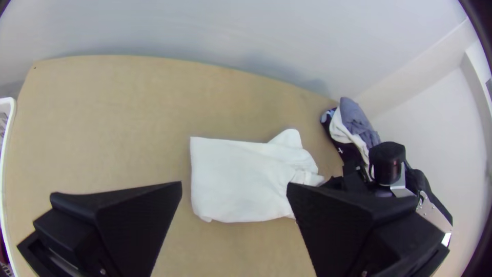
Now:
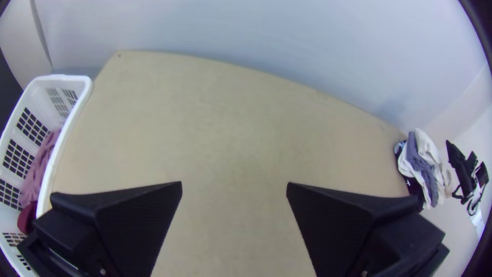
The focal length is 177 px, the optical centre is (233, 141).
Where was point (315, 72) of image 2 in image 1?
[219, 48]
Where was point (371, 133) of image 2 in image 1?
[289, 103]
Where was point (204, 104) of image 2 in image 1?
[100, 104]
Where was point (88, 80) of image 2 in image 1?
[12, 100]
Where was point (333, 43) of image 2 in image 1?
[235, 17]
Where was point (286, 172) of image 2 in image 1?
[180, 158]
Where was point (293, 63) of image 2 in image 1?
[193, 43]
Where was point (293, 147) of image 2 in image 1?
[187, 132]
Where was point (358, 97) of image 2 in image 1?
[274, 67]
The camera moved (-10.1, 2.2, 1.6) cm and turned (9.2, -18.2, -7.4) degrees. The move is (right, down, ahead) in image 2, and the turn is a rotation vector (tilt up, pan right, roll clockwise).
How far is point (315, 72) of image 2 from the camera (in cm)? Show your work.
Match in image 1: (219, 48)
Lens distortion: too large to triangulate
Depth by eye ≈ 44.1 cm
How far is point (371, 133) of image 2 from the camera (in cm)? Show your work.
Match in image 1: (289, 103)
Lens distortion: too large to triangulate
Depth by eye ≈ 45.1 cm
